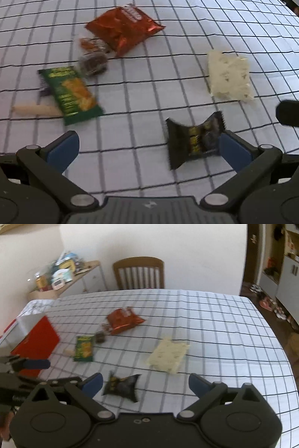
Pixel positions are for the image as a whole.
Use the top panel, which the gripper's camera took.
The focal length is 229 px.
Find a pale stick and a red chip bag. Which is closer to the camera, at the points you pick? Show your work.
Pale stick: pixel (35, 110), depth ≈ 25.6 cm
Red chip bag: pixel (125, 29), depth ≈ 32.3 cm
Depths: 25.6 < 32.3
Answer: pale stick
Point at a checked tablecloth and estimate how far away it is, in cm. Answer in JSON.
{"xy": [182, 3], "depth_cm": 46.2}
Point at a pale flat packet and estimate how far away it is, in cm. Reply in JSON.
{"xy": [229, 77], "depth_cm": 30.0}
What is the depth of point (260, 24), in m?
0.450
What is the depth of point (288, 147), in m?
0.257
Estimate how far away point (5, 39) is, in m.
0.339
